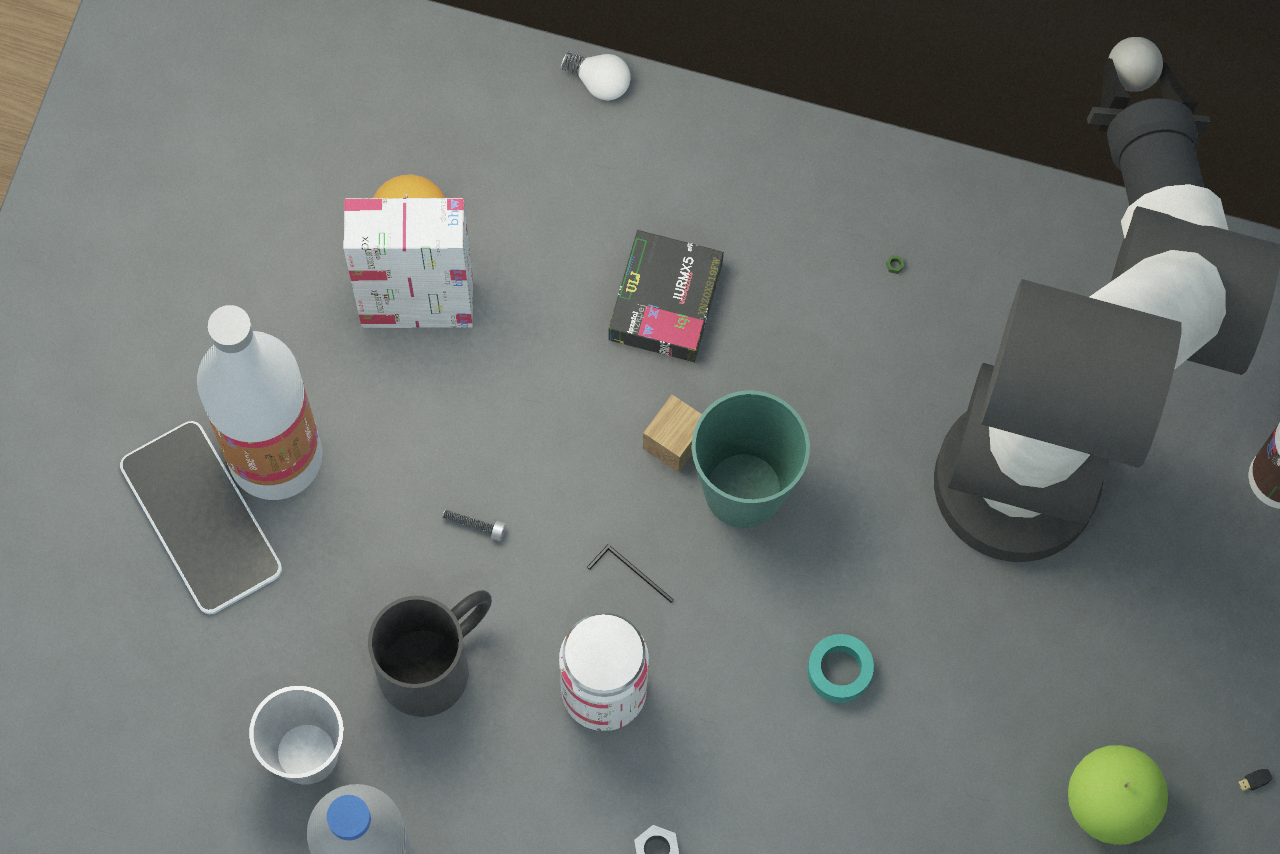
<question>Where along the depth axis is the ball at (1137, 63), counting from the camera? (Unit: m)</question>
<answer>2.24 m.</answer>
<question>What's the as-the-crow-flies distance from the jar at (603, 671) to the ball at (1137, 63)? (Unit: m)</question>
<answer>0.63 m.</answer>
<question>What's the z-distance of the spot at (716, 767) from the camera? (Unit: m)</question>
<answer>2.24 m.</answer>
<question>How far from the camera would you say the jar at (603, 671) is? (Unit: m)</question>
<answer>2.14 m.</answer>
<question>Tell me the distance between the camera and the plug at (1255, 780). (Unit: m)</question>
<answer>2.24 m.</answer>
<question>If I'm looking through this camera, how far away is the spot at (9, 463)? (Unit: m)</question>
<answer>2.31 m.</answer>
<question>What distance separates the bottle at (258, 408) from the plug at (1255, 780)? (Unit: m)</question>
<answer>0.82 m.</answer>
